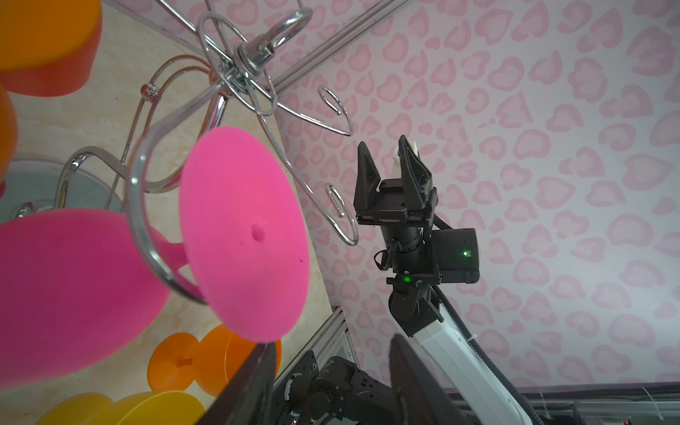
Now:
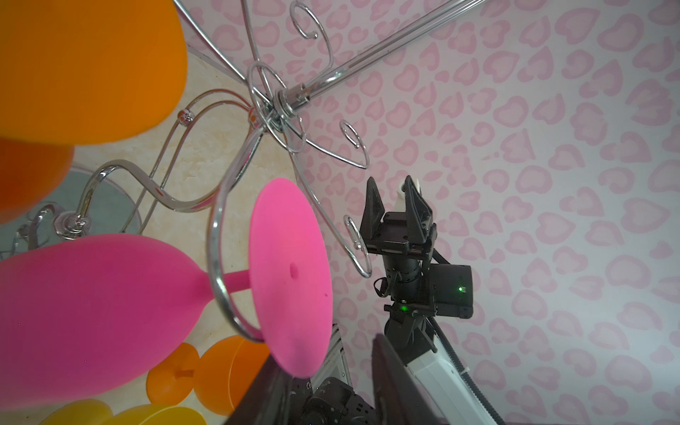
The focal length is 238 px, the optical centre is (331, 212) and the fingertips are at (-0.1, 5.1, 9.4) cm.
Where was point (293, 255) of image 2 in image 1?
[255, 216]
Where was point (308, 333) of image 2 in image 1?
[279, 300]
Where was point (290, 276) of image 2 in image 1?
[252, 238]
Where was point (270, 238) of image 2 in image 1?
[221, 194]
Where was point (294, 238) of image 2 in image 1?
[258, 200]
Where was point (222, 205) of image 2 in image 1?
[148, 153]
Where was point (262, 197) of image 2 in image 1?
[203, 146]
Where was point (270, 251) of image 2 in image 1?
[221, 209]
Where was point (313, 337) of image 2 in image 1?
[284, 304]
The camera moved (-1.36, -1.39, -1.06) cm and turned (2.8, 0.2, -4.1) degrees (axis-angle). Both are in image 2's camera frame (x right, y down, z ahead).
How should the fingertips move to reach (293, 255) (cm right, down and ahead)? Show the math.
In image 1: (255, 216)
Lens distortion: small
Without the rotation = (255, 216) rotated by (-2.8, -0.2, 4.1) degrees = (253, 222)
Shift in x = 253 - 293 = -40 px
Pixels from centre = 253 - 331 = -78 px
Depth = (focal length · move right - pixels from centre · move ahead) / shift = (238 · (-1.36) - (-78) · (-1.06)) / (-40) = (-323.68 - 82.68) / (-40) = -406.36 / (-40) = 10.2 cm
Right of the camera = (x - centre x) · depth / focal length = (293 - 331) · 10.2 / 238 = -1.6 cm
Down from the camera = (y - centre y) · depth / focal length = (255 - 212) · 10.2 / 238 = 1.8 cm
Offset = (right, down, depth) - fingertips = (-1.6, 1.8, 10.2) - (-0.1, 5.1, 9.4) = (-1.5, -3.3, 0.8) cm
If I closed now, would that point be between the fingertips? no
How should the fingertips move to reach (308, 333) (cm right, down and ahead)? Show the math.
In image 1: (279, 300)
Lens distortion: small
Without the rotation = (279, 300) rotated by (-2.8, -0.2, 4.1) degrees = (270, 309)
Shift in x = 270 - 308 = -38 px
Pixels from centre = 270 - 331 = -61 px
Depth = (focal length · move right - pixels from centre · move ahead) / shift = (238 · (-1.36) - (-61) · (-1.06)) / (-38) = (-323.68 - 64.66) / (-38) = -388.34 / (-38) = 10.2 cm
Right of the camera ≈ -1.0 cm
Down from the camera ≈ 4.8 cm
Offset = (right, down, depth) - fingertips = (-1.0, 4.8, 10.2) - (-0.1, 5.1, 9.4) = (-0.9, -0.3, 0.8) cm
If I closed now, would that point be between the fingertips? maybe
